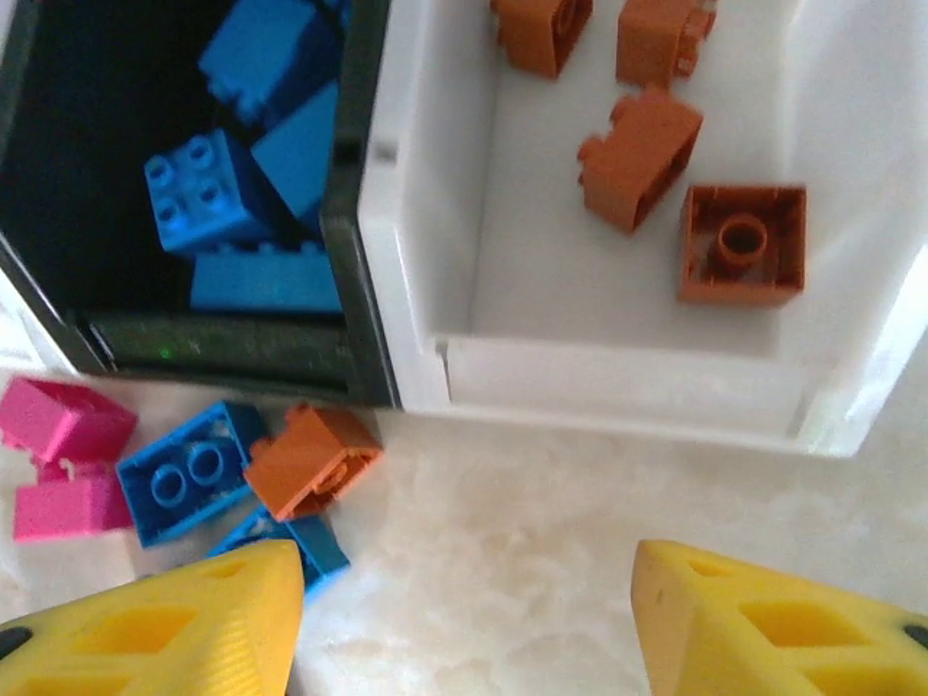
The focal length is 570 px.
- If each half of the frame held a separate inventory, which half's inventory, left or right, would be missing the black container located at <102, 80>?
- Right.
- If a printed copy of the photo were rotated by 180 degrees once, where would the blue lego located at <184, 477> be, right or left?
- Right.
